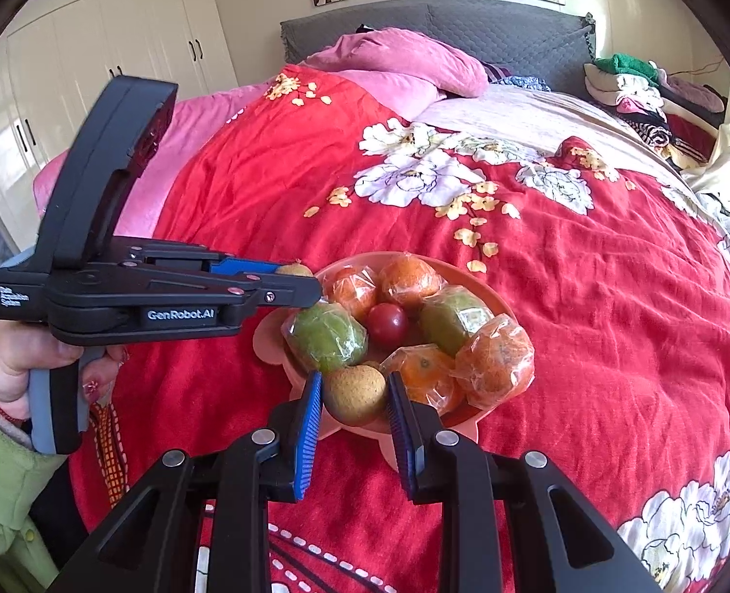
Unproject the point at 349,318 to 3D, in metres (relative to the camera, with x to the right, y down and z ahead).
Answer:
(-0.009, 0.013, 0.175)

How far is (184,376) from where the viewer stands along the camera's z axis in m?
0.18

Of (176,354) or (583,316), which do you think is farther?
(176,354)

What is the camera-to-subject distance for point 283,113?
0.36m

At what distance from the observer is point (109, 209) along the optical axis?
79 millimetres

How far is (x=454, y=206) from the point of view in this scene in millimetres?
268

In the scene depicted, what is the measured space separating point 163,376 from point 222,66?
115.33 inches

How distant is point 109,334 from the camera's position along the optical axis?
7.5cm

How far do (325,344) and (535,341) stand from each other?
0.13 meters

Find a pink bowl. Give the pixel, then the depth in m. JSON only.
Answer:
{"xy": [498, 297], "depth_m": 0.180}

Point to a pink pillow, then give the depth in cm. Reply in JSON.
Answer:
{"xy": [406, 59], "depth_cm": 64.8}

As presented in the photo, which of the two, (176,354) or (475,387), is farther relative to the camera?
(176,354)

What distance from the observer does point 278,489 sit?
5.9cm

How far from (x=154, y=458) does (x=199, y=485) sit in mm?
136

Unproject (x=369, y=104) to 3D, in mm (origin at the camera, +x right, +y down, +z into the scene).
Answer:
(11, -330, 438)

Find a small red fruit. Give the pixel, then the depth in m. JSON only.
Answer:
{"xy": [387, 321], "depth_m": 0.183}

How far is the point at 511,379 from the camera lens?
11.4 centimetres

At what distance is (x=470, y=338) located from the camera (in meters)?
0.14

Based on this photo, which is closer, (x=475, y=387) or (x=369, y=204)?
(x=475, y=387)

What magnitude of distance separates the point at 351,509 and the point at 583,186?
410 millimetres
